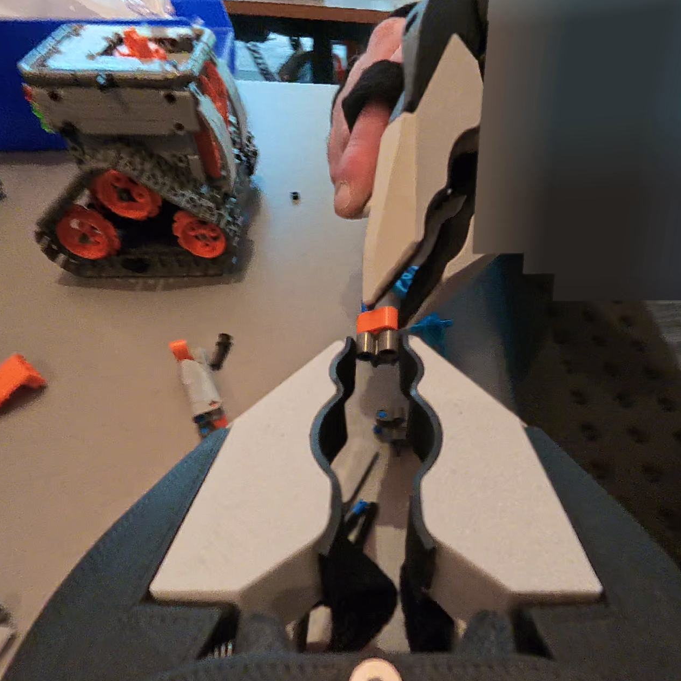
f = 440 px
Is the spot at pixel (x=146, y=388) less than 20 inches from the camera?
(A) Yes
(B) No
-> (A) Yes
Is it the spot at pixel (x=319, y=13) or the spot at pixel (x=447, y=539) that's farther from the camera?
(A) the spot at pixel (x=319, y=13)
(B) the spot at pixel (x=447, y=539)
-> (A) the spot at pixel (x=319, y=13)
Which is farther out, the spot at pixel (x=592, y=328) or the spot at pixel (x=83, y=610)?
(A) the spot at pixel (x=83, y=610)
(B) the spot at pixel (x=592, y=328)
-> (B) the spot at pixel (x=592, y=328)
